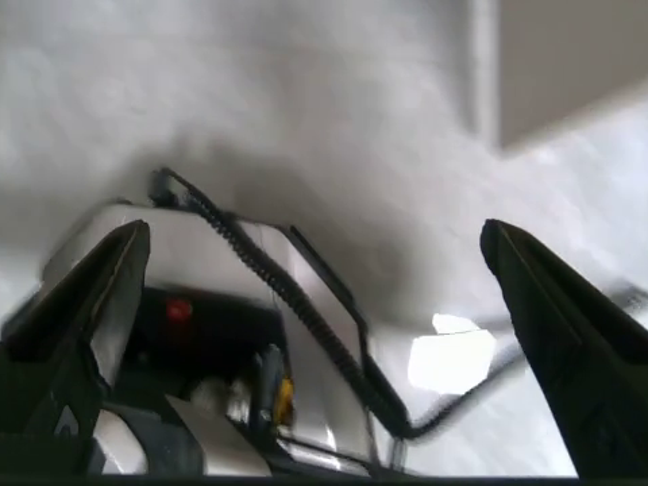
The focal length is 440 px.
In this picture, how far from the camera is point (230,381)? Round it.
19 inches
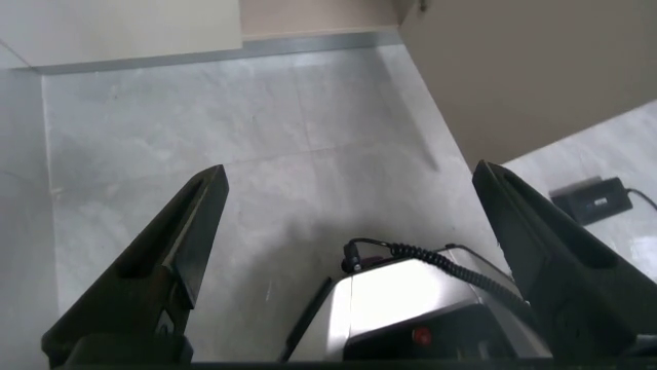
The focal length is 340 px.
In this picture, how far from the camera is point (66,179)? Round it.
27 inches
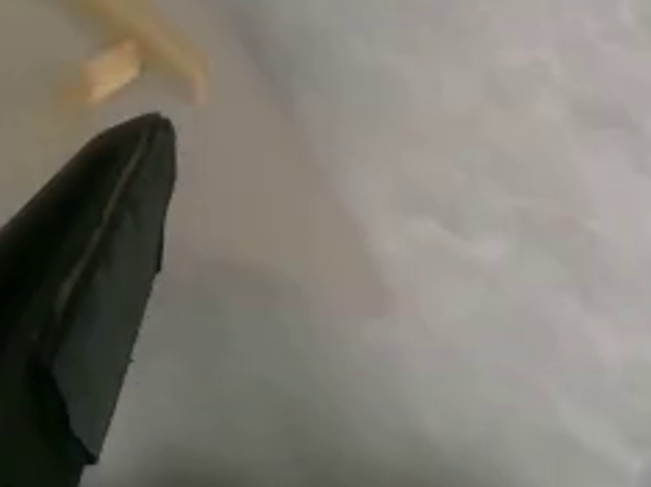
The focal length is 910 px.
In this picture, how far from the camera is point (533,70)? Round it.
31 inches
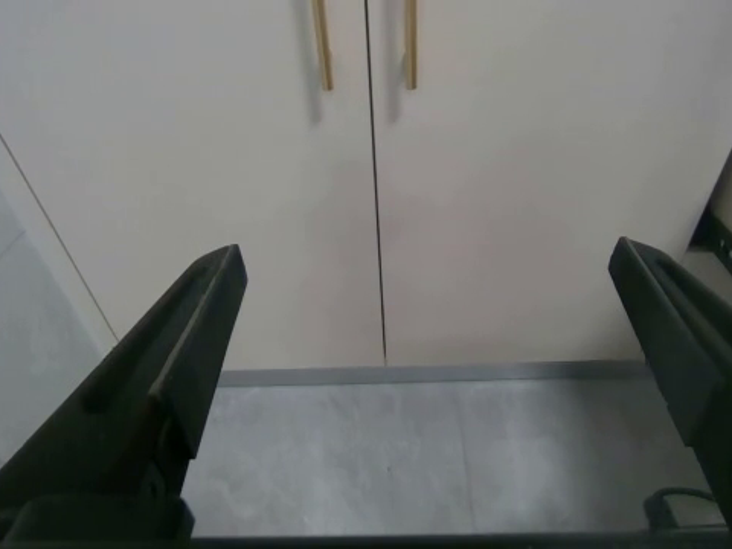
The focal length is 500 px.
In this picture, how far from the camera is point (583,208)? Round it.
23 inches
